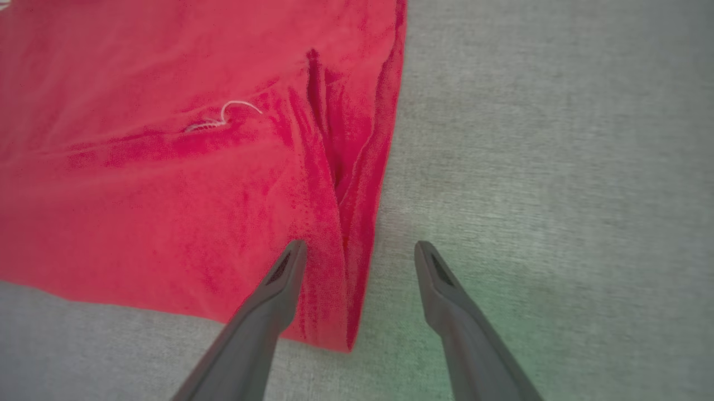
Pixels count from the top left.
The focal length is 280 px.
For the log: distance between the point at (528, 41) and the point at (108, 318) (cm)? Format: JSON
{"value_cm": 25.6}
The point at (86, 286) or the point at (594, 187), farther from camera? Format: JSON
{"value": "point at (86, 286)"}
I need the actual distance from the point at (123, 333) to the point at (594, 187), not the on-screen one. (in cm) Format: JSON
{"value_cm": 23.5}
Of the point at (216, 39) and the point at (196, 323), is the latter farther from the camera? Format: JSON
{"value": false}
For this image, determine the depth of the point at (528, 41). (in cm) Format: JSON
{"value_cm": 12.9}
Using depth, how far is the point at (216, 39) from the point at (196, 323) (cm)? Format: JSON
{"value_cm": 15.6}
